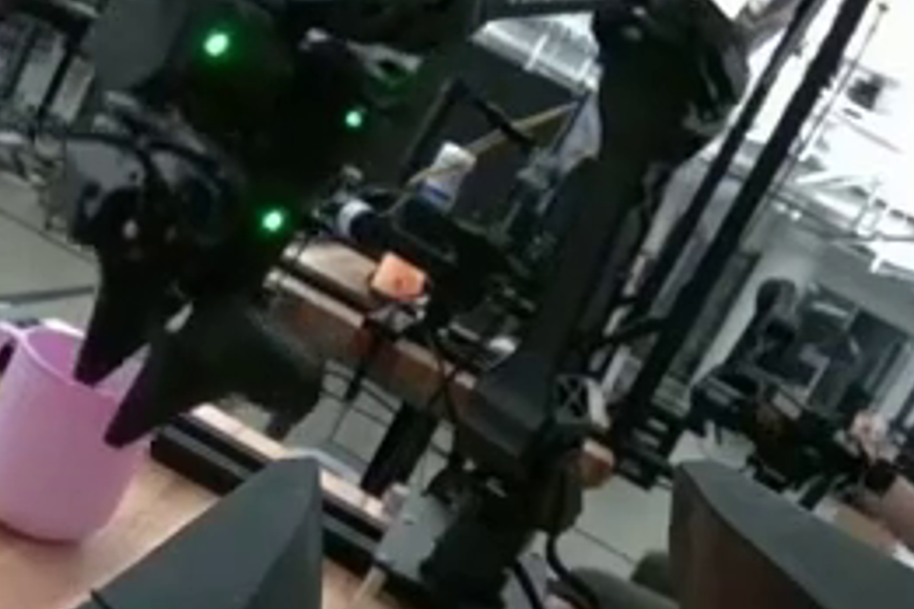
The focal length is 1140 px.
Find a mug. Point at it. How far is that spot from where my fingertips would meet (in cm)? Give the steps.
Where the fingertips would meet: at (515, 523), depth ≈ 11.0 cm
Mug: at (47, 474), depth ≈ 58.2 cm
Ahead = object depth − fingertip depth = 58.2 − 11.0 = 47.2 cm
Right of the fingertips ≈ -19.6 cm
Down from the fingertips ≈ 5.7 cm
Total distance = √(ahead² + right² + down²) = √(47.2² + (-19.6)² + 5.7²) = 51.4 cm
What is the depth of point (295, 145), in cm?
50.3
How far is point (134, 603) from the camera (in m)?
0.07
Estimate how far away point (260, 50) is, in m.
0.46
